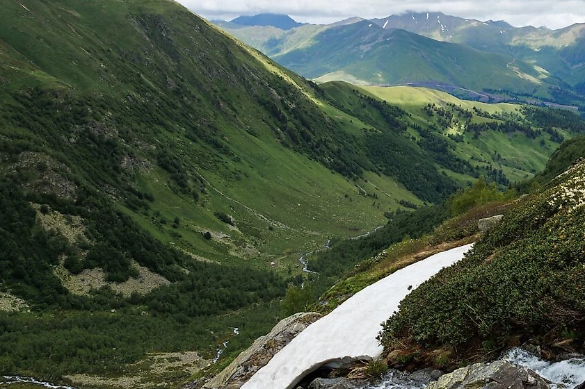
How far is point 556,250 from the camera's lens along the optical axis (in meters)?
17.6

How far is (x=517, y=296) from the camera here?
53.7 feet

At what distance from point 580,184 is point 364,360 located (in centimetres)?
1645

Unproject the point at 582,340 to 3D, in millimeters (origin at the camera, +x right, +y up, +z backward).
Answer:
(8489, -4289, -14024)

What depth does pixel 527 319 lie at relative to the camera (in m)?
15.5

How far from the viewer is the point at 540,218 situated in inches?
935

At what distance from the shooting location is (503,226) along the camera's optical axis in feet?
85.5

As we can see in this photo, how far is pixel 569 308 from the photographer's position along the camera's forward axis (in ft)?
48.2

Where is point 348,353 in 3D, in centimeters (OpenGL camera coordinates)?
(230, -623, -2049)

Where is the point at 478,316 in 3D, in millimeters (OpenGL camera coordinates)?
(6303, -4132, -16918)

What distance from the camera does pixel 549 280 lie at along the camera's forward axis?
52.4 feet

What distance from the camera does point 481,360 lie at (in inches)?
617

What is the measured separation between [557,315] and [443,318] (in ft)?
14.4

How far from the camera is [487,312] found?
16858 mm

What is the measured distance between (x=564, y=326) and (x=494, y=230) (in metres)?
12.5
